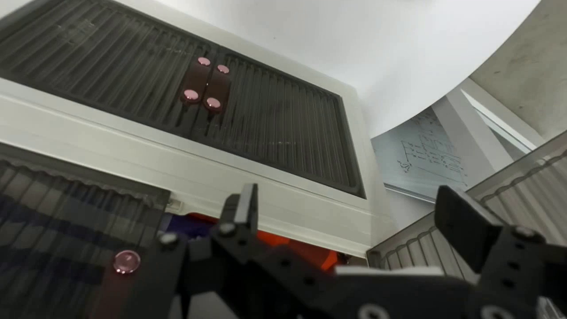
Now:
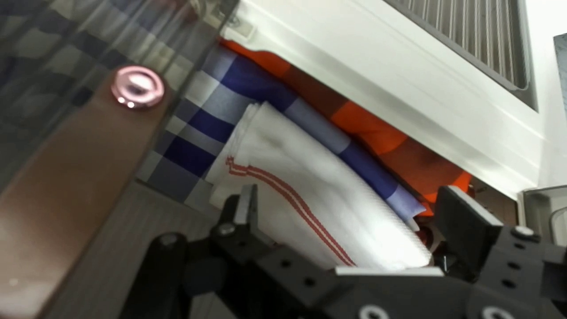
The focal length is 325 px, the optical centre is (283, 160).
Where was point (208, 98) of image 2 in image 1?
hidden
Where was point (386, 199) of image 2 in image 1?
hidden
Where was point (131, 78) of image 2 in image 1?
[122, 257]
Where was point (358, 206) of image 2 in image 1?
hidden
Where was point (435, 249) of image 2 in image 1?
hidden
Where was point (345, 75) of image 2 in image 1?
hidden
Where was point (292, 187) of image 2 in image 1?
hidden
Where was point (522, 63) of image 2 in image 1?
[352, 171]
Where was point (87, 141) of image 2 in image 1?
[108, 297]
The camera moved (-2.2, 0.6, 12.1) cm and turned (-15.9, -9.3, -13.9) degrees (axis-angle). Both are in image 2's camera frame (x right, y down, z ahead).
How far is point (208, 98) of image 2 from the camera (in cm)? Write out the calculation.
Same point in image 1: hidden, so can't triangulate
Depth ≈ 21.6 cm
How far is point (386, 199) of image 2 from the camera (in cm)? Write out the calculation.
Same point in image 1: hidden, so can't triangulate
Depth ≈ 21.2 cm
